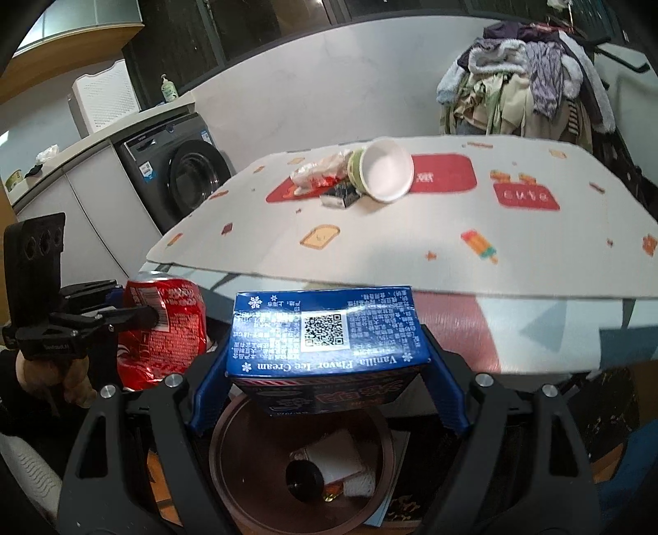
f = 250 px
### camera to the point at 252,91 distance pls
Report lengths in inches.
roughly 42.3 in

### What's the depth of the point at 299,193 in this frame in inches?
roughly 17.6 in

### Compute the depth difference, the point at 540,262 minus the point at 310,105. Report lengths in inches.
roughly -37.0 in

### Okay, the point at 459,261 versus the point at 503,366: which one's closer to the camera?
the point at 503,366

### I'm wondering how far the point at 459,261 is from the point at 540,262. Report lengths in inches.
roughly 3.4 in

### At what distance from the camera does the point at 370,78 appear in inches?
roughly 38.6 in

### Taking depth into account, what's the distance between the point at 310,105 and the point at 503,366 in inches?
roughly 52.5 in

